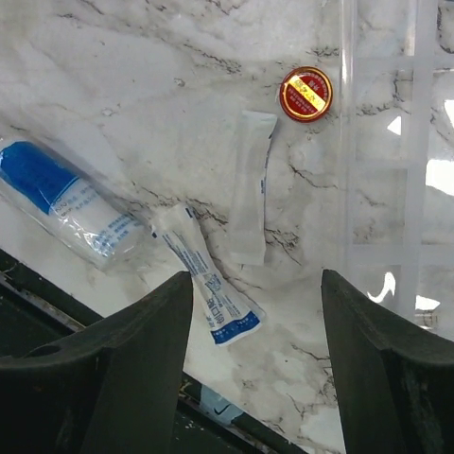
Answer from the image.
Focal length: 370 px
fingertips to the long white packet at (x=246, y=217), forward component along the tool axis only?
57 millimetres
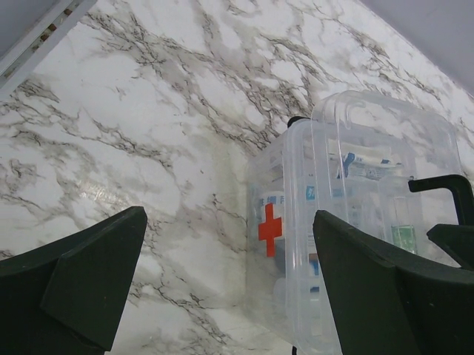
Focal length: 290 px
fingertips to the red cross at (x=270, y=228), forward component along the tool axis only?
77 millimetres
